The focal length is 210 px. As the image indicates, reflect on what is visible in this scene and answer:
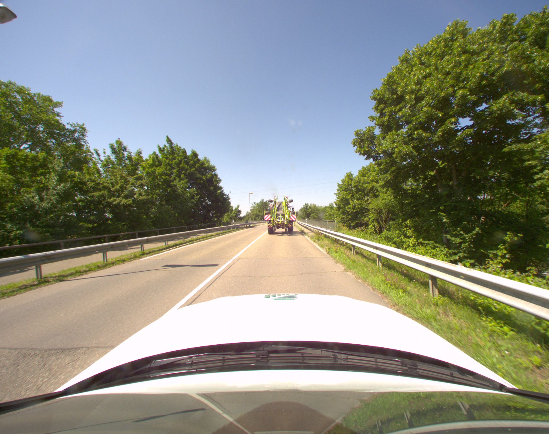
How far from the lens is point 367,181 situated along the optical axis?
681 inches

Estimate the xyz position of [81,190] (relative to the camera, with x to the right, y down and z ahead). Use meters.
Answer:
(-13.63, -1.70, 14.18)

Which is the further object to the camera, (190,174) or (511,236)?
(190,174)

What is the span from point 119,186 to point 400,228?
63.4 feet

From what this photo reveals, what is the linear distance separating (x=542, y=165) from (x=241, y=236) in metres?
15.4

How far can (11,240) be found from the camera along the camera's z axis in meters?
8.81

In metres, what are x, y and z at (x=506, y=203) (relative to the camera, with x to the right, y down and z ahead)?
(14.49, -0.80, 13.03)

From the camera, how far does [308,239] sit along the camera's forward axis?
13.4m

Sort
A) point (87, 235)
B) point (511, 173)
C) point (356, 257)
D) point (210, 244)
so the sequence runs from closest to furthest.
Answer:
point (356, 257) < point (511, 173) < point (210, 244) < point (87, 235)

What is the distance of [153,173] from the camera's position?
21.1 metres

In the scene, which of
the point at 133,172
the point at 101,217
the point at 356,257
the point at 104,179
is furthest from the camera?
the point at 133,172

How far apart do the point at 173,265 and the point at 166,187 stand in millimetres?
21168

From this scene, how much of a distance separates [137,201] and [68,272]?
10.9 meters

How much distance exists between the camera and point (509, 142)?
22.2 ft

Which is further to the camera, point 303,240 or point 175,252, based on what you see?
point 303,240

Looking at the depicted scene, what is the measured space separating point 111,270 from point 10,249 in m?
6.81

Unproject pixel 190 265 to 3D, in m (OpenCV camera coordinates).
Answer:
(-2.75, 1.54, 6.47)

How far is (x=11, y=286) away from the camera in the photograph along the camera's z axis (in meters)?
4.72

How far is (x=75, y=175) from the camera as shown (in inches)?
542

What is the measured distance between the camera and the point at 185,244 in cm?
1165

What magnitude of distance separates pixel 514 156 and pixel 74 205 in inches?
903

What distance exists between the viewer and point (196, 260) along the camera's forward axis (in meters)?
7.17

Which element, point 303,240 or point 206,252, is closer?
point 206,252
